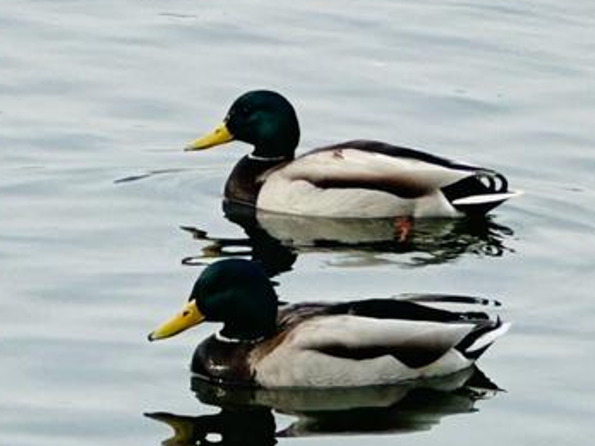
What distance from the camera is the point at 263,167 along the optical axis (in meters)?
16.1

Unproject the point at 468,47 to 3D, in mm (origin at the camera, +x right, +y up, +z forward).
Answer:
(1110, 1139, 18745)

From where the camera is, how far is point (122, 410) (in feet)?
41.1

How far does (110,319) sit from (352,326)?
1.33m

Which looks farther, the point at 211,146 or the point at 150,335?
the point at 211,146

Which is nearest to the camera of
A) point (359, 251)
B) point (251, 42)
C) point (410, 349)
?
point (410, 349)

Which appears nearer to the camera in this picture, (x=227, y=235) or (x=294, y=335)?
(x=294, y=335)

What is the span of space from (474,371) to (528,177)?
3059 millimetres

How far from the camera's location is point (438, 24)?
63.2 ft

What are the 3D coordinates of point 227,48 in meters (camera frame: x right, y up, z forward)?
(-0.45, 1.12, 18.73)

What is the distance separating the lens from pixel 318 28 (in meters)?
19.1

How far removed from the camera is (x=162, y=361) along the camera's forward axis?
13.3 meters

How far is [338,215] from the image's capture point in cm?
1584

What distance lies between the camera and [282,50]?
61.1 feet

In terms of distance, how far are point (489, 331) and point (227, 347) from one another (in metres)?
1.19

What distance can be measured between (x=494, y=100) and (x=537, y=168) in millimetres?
1463

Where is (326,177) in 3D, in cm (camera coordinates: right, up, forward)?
(16, 25, 1581)

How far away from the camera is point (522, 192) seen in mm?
15528

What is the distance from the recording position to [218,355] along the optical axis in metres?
13.1

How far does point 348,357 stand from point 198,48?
602 centimetres

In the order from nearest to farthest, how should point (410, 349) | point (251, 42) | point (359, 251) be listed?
1. point (410, 349)
2. point (359, 251)
3. point (251, 42)

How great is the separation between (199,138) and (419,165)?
1.84 metres

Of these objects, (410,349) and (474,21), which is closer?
(410,349)
